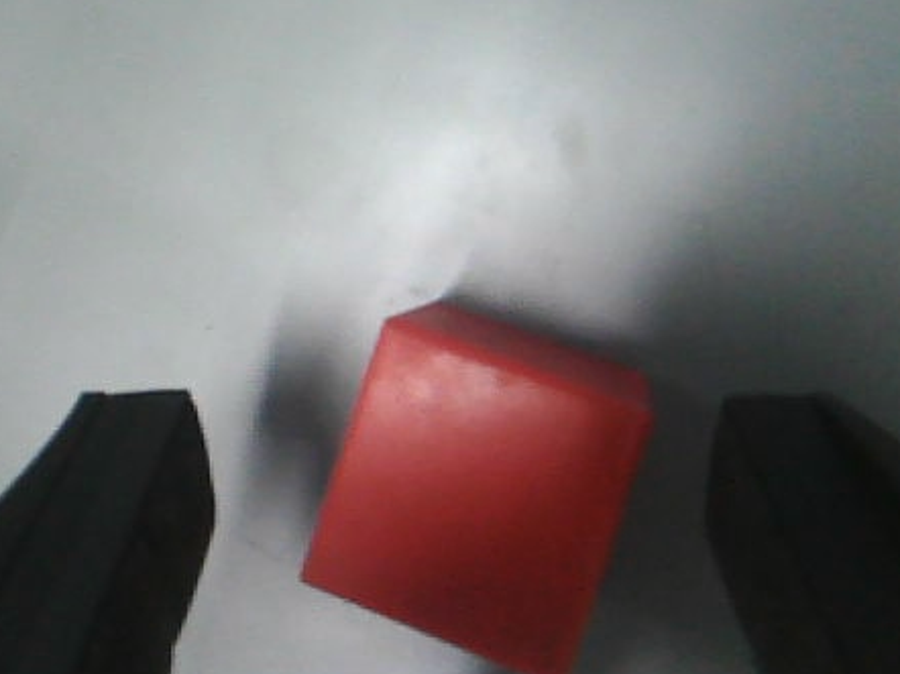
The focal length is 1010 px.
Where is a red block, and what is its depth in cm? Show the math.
Position in the image: (485, 471)
Endpoints: (345, 441), (613, 533)
Span in pixels = sqrt((613 - 345)^2 + (533 - 441)^2) = 283 px
Physical span: about 3.2 cm
Depth = focal length * physical span / span in pixels = 1010 * 3.2 / 283 = 11.4 cm
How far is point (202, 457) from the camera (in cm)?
11.9
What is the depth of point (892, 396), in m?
0.144
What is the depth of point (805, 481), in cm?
9.9
